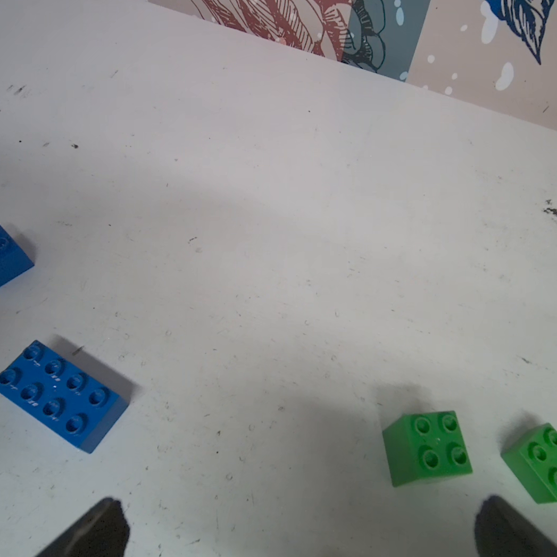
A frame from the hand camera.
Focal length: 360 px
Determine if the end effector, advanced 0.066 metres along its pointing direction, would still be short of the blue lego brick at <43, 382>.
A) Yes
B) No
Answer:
A
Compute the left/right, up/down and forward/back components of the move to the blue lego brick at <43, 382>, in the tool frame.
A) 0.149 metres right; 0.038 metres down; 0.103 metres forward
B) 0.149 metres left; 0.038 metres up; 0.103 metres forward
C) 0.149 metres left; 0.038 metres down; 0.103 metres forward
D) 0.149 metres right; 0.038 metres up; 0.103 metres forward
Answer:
C
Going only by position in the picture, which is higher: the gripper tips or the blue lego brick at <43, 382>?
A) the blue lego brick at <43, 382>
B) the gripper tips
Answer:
A
